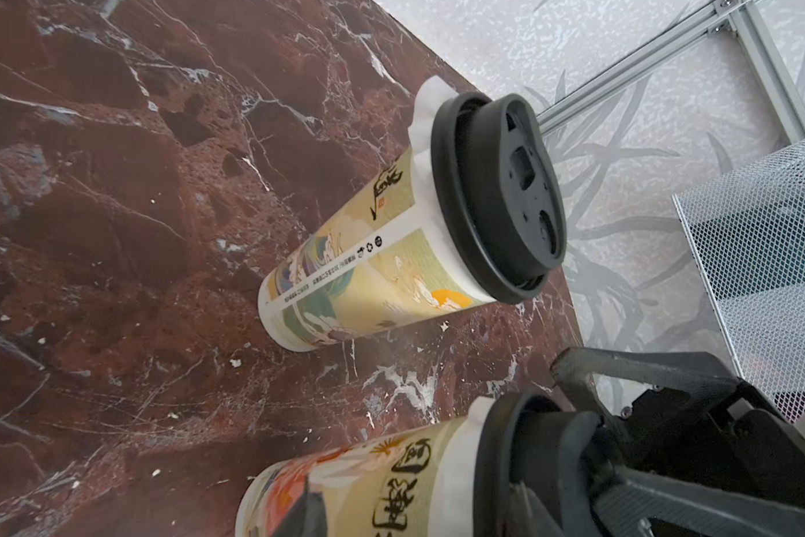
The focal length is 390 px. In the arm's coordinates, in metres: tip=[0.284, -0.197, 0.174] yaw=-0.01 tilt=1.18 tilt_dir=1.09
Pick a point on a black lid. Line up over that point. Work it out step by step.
Black lid: at (499, 199)
Going straight down, the gripper lands at: (171, 513)
Gap right in the picture ~ 0.021 m
Gap up in the picture ~ 0.093 m
Picture right, in the arm's axes = (cos(yaw), sin(yaw)) = (cos(-0.01), sin(-0.01)) = (1.000, -0.010)
Picture up, in the arm's axes = (-sin(yaw), cos(yaw)) = (0.010, 1.000)
Move = gap right * picture right + gap up * picture up = 0.021 * (1.000, -0.010) + 0.093 * (0.010, 1.000) = (0.022, 0.093) m
Target = tip + move = (0.284, -0.197) + (0.022, 0.093) = (0.306, -0.104) m
Distance to move = sqrt(0.022**2 + 0.093**2) = 0.096 m
Lined up to begin with (within 0.02 m)? 0.096 >= 0.02, so no
